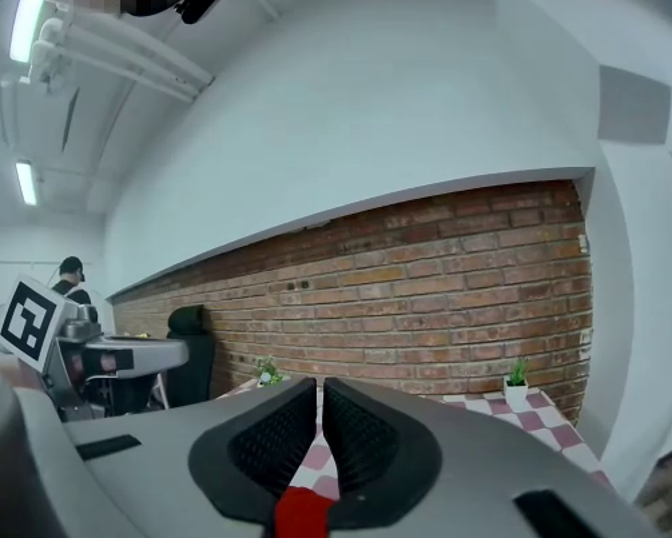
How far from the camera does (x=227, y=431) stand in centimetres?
4.5

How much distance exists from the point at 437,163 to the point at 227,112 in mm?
1134

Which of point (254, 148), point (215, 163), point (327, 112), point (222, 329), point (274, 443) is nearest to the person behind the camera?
point (274, 443)

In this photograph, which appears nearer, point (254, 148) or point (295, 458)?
point (295, 458)

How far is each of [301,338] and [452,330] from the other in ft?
1.907

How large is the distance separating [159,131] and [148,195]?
745 millimetres

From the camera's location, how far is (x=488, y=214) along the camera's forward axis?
568 millimetres

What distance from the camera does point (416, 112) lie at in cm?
53.1

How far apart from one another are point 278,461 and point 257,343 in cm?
97.3

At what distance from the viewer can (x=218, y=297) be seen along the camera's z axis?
3.425 feet

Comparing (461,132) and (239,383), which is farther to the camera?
(239,383)

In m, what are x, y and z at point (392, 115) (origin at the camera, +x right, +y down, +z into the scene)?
(0.185, -0.495, 0.560)

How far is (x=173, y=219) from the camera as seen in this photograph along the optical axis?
42.14 inches

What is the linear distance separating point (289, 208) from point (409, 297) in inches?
20.40

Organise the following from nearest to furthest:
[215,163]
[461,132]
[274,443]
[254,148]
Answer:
1. [274,443]
2. [461,132]
3. [254,148]
4. [215,163]

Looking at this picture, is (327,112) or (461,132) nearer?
(461,132)

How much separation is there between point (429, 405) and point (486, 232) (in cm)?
69.6

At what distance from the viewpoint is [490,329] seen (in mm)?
550

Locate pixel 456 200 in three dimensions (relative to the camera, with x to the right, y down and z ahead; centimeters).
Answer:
(40.0, -22.9, 60.9)

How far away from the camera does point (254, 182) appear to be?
773 millimetres

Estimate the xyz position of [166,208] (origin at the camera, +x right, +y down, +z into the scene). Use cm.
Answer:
(-118.1, -44.2, 112.8)

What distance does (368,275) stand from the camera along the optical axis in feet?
2.364

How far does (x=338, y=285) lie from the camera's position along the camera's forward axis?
0.761 m
